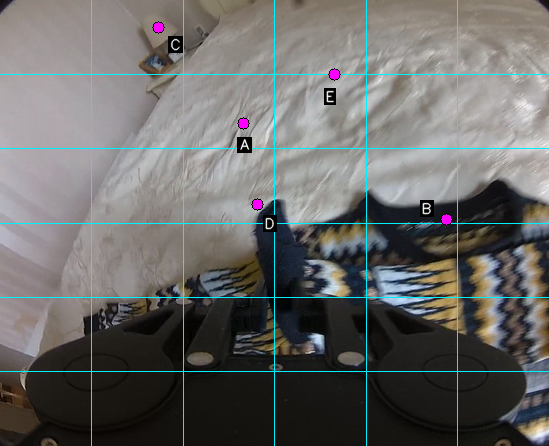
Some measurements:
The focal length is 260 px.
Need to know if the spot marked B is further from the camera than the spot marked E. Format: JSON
{"answer": false}
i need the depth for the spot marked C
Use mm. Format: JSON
{"answer_mm": 1146}
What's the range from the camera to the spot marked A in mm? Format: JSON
{"answer_mm": 474}
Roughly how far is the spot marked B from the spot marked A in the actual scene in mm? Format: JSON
{"answer_mm": 398}
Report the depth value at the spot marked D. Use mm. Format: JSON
{"answer_mm": 351}
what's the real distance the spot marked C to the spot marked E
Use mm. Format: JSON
{"answer_mm": 1502}
